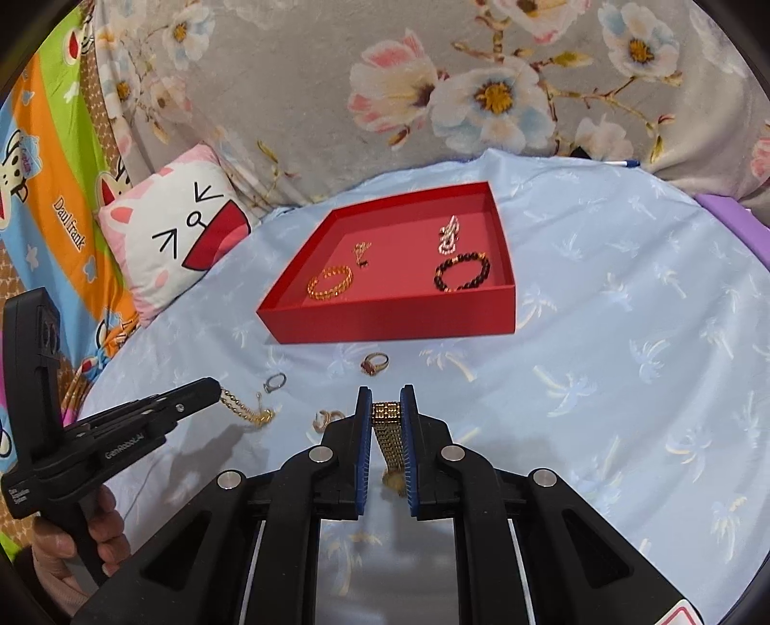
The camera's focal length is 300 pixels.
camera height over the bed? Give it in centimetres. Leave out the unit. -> 18.5
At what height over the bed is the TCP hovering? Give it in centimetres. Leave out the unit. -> 7.5
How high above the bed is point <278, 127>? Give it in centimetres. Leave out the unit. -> 21.6
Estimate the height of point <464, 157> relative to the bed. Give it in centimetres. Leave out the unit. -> 4.5
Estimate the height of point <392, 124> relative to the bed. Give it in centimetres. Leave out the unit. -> 14.1
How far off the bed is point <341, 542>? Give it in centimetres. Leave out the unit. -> 0.0
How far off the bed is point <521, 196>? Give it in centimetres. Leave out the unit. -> 1.8
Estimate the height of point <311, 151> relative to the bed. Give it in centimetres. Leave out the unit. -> 13.5
